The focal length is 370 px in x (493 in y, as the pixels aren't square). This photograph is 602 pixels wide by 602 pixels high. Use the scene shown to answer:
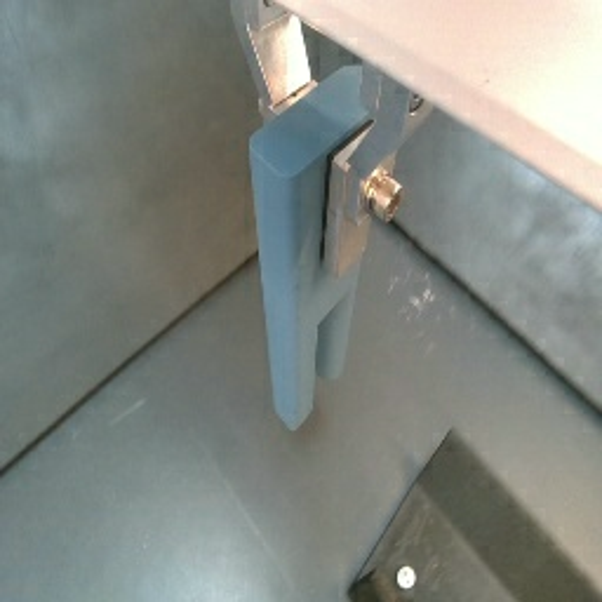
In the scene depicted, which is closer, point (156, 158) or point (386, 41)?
point (386, 41)

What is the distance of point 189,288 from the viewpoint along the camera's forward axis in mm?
323

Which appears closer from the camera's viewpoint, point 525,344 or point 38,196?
point 38,196

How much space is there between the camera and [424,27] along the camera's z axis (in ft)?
0.238

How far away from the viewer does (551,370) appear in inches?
12.73

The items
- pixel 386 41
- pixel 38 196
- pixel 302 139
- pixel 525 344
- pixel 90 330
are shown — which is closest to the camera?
pixel 386 41

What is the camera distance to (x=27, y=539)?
0.809 feet

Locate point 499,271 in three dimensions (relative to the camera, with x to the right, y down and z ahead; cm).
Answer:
(18.8, -2.2, 33.5)

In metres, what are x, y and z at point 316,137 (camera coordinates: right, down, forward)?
(0.007, -0.042, 0.125)

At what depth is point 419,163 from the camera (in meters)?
0.370

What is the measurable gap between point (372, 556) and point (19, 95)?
1.102 feet

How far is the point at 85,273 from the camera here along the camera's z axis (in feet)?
0.912

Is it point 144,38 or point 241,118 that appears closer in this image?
point 144,38

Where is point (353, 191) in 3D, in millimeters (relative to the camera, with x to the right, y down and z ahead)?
(20, -28, 125)

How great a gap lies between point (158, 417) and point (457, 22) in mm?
279

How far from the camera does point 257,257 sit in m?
0.363

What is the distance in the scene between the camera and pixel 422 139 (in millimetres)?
369

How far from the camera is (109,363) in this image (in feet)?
0.959

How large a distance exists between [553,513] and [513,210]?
19.0cm

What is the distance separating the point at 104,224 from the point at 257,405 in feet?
0.522

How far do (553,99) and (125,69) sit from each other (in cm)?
30.2

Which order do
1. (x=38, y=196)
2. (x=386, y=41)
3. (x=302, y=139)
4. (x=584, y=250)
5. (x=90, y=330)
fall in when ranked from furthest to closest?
(x=584, y=250), (x=90, y=330), (x=38, y=196), (x=302, y=139), (x=386, y=41)

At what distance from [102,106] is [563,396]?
16.33 inches
